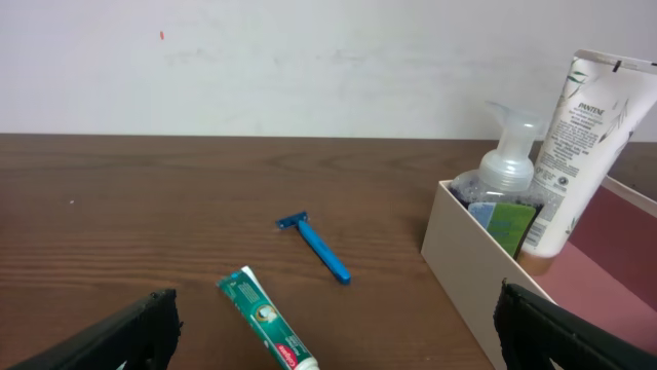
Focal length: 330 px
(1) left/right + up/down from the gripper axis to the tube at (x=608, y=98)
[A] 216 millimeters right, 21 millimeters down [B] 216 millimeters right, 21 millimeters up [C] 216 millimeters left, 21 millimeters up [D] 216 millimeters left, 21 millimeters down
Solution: [B] 216 millimeters right, 21 millimeters up
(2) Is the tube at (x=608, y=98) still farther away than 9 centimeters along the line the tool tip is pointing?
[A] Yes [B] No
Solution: [A] Yes
